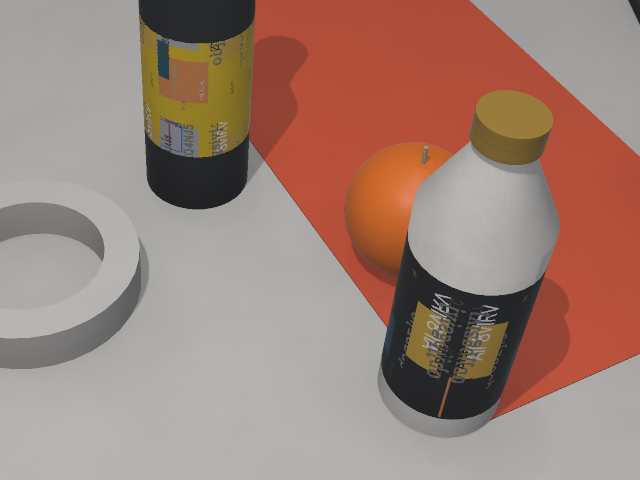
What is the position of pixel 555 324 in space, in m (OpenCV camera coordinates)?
(0.127, 0.046, 0.553)

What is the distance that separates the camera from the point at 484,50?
0.730 metres

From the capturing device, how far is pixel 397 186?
0.523 metres

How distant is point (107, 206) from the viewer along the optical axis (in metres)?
0.554

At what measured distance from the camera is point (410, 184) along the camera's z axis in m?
0.522

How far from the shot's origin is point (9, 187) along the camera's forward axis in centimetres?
55.8

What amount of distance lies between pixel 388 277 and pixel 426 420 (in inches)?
4.04

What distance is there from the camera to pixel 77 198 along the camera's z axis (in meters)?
0.557

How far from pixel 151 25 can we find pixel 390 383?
0.701ft

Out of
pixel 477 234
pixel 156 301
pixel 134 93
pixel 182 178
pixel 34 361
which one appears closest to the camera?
pixel 477 234

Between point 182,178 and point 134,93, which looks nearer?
point 182,178

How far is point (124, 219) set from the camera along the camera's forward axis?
548 millimetres

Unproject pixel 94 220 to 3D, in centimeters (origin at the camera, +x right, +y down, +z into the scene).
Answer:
(-12.0, -1.0, 54.6)

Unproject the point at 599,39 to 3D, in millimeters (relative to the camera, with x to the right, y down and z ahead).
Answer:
(206, -148, 754)

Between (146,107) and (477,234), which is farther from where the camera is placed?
(146,107)

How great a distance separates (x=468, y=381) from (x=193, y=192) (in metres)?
0.205

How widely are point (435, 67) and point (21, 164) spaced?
28.7 cm

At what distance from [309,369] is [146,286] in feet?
0.331

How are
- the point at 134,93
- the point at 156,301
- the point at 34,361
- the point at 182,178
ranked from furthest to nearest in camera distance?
the point at 134,93 → the point at 182,178 → the point at 156,301 → the point at 34,361

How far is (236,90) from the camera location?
21.42 inches

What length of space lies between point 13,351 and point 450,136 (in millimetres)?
309

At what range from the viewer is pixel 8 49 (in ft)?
2.245
